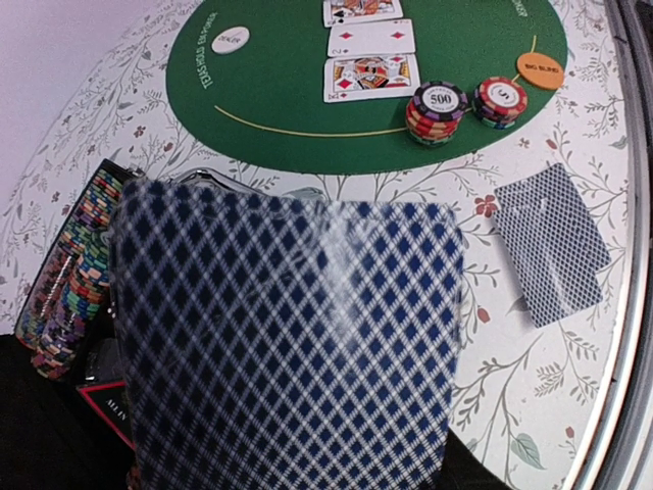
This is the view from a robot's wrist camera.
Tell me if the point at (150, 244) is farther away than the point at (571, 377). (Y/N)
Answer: N
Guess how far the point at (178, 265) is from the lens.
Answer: It's about 0.048 metres away.
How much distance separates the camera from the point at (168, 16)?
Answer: The point at (168, 16) sits about 0.429 metres away.
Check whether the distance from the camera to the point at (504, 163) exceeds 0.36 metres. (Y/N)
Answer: N
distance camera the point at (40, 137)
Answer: Somewhere near 0.393 metres.
